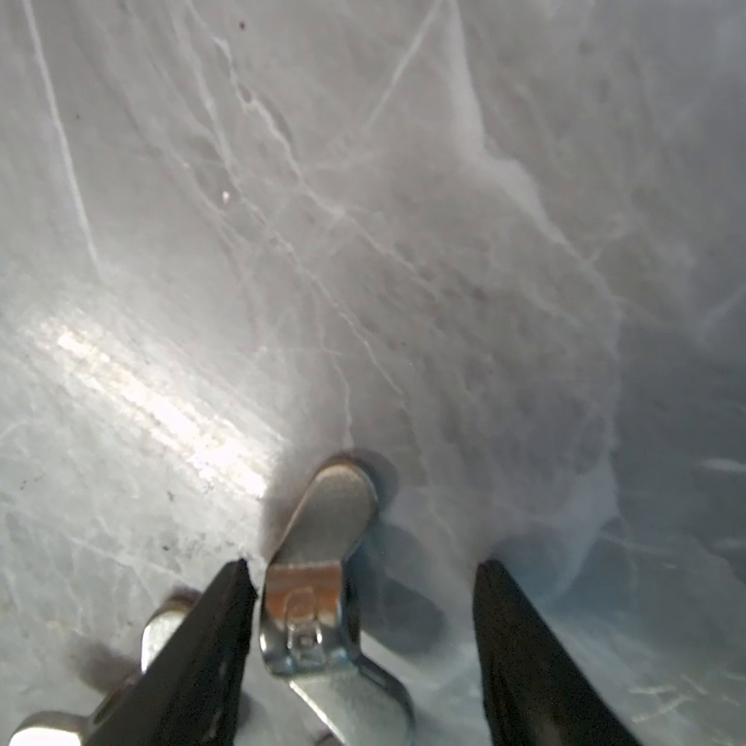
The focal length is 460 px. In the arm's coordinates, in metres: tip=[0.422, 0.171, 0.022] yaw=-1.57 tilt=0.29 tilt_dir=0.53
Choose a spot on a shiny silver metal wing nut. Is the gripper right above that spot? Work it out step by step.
Shiny silver metal wing nut: pixel (310, 614)
Where the gripper would land: (357, 586)
Error right in the picture ≈ -0.008 m
Error up in the picture ≈ 0.000 m
Picture right, in the arm's axes = (cos(yaw), sin(yaw)) = (cos(-1.57), sin(-1.57)) = (0.001, -1.000)
Picture up, in the arm's axes = (-sin(yaw), cos(yaw)) = (1.000, 0.001)
Move = error right * picture right + error up * picture up = -0.008 * (0.001, -1.000) + 0.000 * (1.000, 0.001) = (0.000, 0.008) m
Target = tip + move = (0.422, 0.171) + (0.000, 0.008) = (0.422, 0.179) m
Distance to move = sqrt(0.000^2 + 0.008^2) = 0.008 m
Lined up (within 0.02 m)? 0.008 < 0.02, so yes
